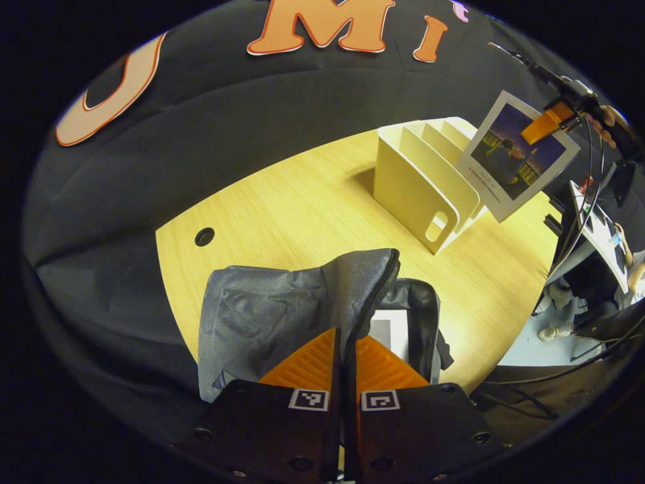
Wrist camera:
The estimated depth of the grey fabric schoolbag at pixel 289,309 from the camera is 34.8 centimetres.
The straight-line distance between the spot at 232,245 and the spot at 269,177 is 26.6 centimetres.
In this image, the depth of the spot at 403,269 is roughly 40.1 centimetres.
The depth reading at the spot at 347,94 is 50.3 centimetres.
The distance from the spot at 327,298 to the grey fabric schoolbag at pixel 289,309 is 7.1 centimetres.
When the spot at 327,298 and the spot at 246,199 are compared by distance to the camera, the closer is the spot at 327,298.
